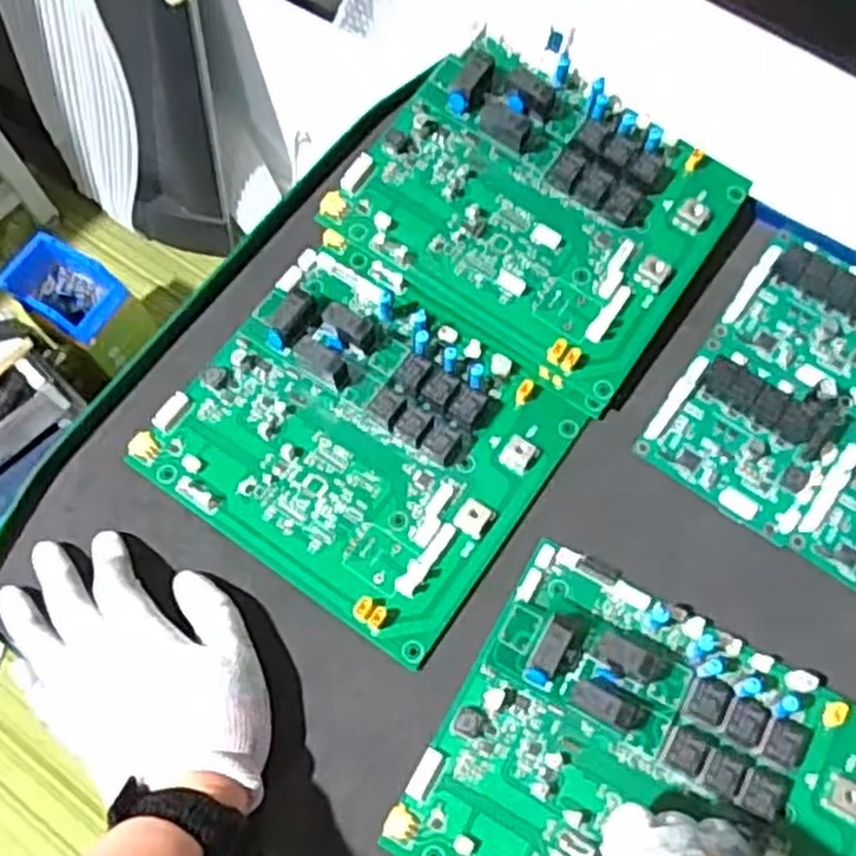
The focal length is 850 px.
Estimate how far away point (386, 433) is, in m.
0.462
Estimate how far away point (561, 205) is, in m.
0.493
